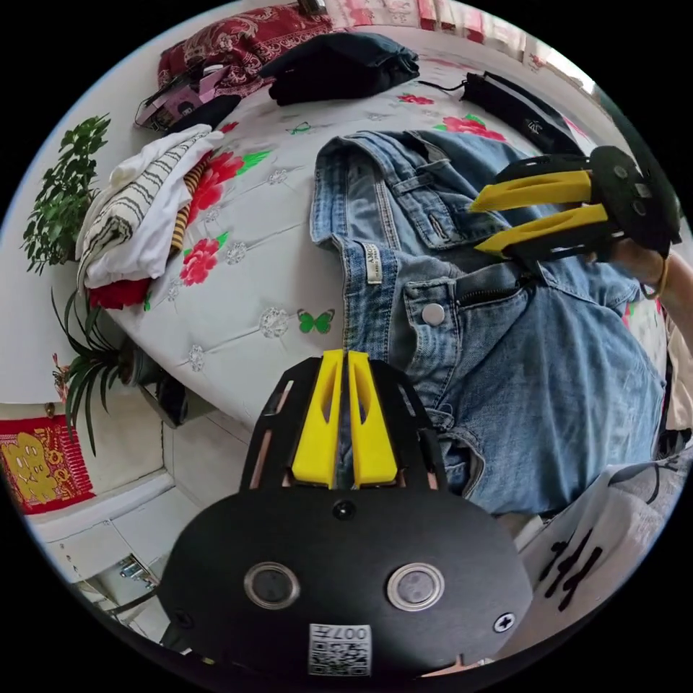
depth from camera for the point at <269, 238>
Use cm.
22.8 centimeters

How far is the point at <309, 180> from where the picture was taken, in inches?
9.1 inches

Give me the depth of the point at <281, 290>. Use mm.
218 millimeters

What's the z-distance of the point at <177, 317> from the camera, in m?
0.231 meters

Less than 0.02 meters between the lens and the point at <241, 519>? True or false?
False

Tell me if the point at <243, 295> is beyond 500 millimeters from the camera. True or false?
False

